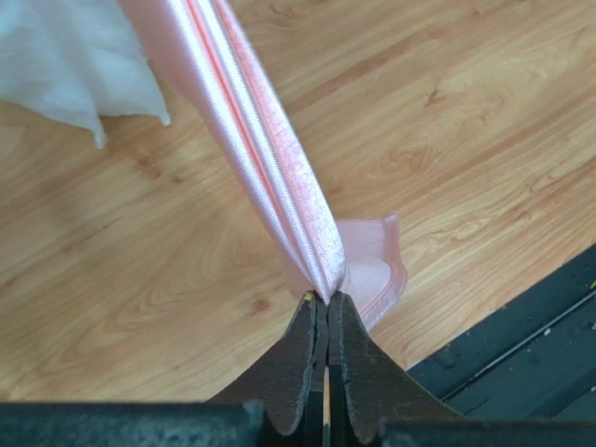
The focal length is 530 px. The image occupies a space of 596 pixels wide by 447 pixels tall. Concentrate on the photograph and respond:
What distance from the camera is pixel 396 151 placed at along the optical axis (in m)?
0.508

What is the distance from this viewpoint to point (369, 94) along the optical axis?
523 mm

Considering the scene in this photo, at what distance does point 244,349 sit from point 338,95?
25.9cm

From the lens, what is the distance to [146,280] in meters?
0.479

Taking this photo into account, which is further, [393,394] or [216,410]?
[393,394]

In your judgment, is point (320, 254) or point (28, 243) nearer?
point (320, 254)

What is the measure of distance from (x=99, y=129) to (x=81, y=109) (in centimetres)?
2.6

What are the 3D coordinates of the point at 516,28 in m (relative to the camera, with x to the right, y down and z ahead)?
(0.229, -0.204, 0.541)

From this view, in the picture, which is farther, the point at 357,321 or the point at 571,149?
the point at 571,149

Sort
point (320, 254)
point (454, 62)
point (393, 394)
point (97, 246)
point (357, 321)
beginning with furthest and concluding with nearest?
point (454, 62)
point (97, 246)
point (320, 254)
point (357, 321)
point (393, 394)

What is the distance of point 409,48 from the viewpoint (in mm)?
536

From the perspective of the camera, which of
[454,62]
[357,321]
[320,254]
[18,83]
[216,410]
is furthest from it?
[454,62]

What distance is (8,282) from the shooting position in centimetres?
48.0

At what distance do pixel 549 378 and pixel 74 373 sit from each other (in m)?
0.412

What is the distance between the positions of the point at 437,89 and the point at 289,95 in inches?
5.82

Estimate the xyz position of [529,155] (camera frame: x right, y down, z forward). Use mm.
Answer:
(227, -67, 504)

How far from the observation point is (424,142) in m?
0.509

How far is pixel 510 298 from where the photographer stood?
469 mm

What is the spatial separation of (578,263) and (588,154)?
4.39 inches

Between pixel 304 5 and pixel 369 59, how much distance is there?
9.0 centimetres

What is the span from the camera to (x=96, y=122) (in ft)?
1.648

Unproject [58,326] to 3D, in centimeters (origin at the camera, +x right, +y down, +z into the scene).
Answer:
(-20.8, 8.9, 47.0)

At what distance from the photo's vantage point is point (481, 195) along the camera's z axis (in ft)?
1.622
